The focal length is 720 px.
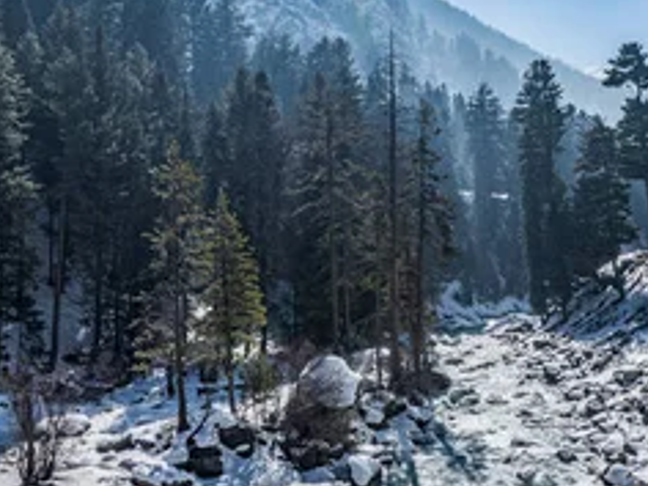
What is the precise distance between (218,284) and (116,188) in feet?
49.2

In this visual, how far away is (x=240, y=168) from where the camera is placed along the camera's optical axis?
51531 mm

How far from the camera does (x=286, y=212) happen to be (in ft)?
160

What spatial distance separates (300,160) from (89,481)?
2434cm

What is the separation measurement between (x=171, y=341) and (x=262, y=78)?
30320mm

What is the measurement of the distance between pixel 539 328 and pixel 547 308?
6.83 meters

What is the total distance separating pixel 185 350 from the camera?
1205 inches

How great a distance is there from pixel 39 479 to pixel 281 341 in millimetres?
23277

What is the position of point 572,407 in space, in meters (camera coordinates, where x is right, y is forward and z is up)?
(10.06, 29.87, -6.44)

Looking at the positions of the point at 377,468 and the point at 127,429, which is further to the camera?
the point at 127,429

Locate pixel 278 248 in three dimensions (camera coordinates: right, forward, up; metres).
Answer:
(-2.97, 50.12, -0.10)

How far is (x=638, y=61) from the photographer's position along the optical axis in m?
45.1

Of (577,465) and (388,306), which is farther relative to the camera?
(388,306)

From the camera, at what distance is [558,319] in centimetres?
5626

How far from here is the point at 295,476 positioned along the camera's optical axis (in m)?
24.7

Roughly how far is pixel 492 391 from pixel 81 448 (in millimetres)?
18612

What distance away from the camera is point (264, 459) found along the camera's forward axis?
2599 cm

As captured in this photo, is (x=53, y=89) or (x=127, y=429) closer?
(x=127, y=429)

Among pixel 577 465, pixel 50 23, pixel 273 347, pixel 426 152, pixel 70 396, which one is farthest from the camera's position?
pixel 50 23

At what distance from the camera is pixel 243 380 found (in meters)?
35.1

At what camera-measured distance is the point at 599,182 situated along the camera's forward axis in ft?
164

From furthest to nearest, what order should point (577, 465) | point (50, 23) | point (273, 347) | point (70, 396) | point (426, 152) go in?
1. point (50, 23)
2. point (273, 347)
3. point (426, 152)
4. point (70, 396)
5. point (577, 465)

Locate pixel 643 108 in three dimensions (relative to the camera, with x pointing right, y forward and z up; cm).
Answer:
(2146, 4653, 907)
